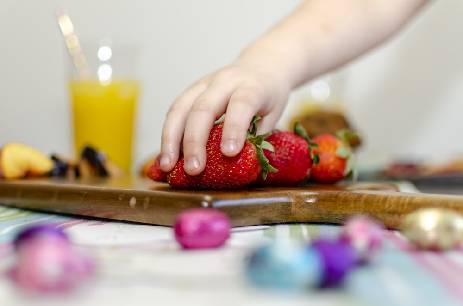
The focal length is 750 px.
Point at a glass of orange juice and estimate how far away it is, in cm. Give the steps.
Pixel: (105, 99)
Endpoints: (103, 39), (111, 161)
Apparent size = √((111 - 103)² + (161 - 39)²) = 122 px
Actual size ≈ 11.9 cm
Depth = focal length × actual size / apparent size = 750 × 11.9 / 122 = 73.2 cm
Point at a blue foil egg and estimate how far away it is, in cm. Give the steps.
Pixel: (285, 266)
Endpoints: (247, 265), (322, 268)
Apparent size = √((322 - 247)² + (268 - 265)²) = 75 px
Actual size ≈ 2.6 cm
Depth = focal length × actual size / apparent size = 750 × 2.6 / 75 = 26.0 cm
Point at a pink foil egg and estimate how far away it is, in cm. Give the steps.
Pixel: (48, 261)
Endpoints: (16, 250), (90, 274)
Apparent size = √((90 - 16)² + (274 - 250)²) = 78 px
Actual size ≈ 2.8 cm
Depth = focal length × actual size / apparent size = 750 × 2.8 / 78 = 26.9 cm
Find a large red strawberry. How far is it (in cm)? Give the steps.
Pixel: (226, 164)
Endpoints: (169, 184), (271, 149)
Apparent size = √((271 - 169)² + (184 - 149)²) = 108 px
Actual size ≈ 5.4 cm
Depth = focal length × actual size / apparent size = 750 × 5.4 / 108 = 37.5 cm
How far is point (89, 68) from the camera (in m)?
0.716
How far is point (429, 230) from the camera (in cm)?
30.5
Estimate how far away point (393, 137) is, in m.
0.872
